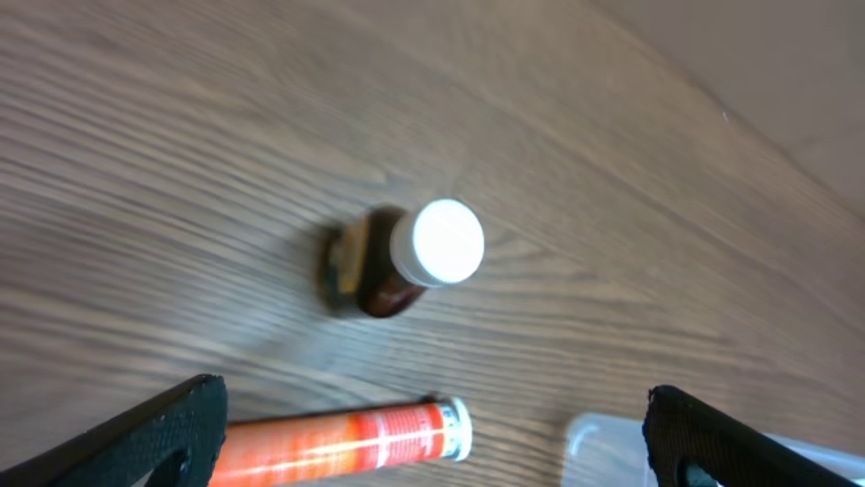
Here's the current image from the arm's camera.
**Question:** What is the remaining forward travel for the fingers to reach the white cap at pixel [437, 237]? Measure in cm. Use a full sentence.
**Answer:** The approach depth from the fingertips to the white cap at pixel [437, 237] is about 6.8 cm.

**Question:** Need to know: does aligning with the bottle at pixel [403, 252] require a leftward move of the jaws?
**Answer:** Yes.

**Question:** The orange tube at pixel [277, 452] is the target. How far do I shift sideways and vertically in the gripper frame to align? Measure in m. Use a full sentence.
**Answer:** In the gripper's frame, pointing the fingers straight at the orange tube at pixel [277, 452] calls for a shift of 0.070 m left and 0.097 m down.

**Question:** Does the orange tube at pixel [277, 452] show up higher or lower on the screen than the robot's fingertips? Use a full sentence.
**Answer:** In the camera image, the orange tube at pixel [277, 452] appears lower than the robot's fingertips.

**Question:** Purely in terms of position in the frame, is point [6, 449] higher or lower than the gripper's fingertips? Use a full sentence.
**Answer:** Point [6, 449] is lower in the frame.

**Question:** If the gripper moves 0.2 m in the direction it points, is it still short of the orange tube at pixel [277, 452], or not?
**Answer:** No.

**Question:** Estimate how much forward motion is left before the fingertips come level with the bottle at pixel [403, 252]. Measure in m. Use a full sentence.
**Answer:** The fingertips would draw even with the bottle at pixel [403, 252] after a forward move of 0.067 m.

